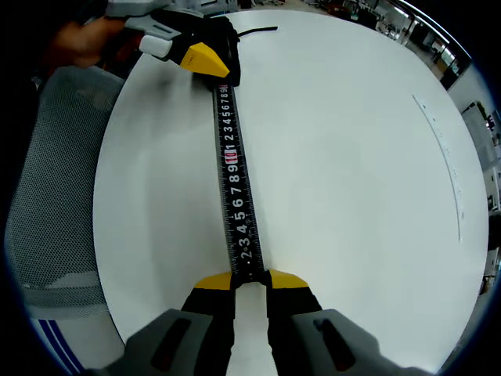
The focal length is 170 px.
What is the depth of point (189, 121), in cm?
16.2
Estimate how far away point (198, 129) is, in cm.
15.9
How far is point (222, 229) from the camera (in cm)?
13.5
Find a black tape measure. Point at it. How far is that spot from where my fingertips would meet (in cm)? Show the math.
Where the fingertips would meet: pixel (258, 269), depth ≈ 12.5 cm
Black tape measure: pixel (240, 226), depth ≈ 11.6 cm
Ahead = object depth − fingertip depth = 11.6 − 12.5 = -0.9 cm
Right of the fingertips ≈ -1.3 cm
Down from the fingertips ≈ -3.8 cm
Total distance = √(ahead² + right² + down²) = √((-0.9)² + (-1.3)² + (-3.8)²) = 4.1 cm
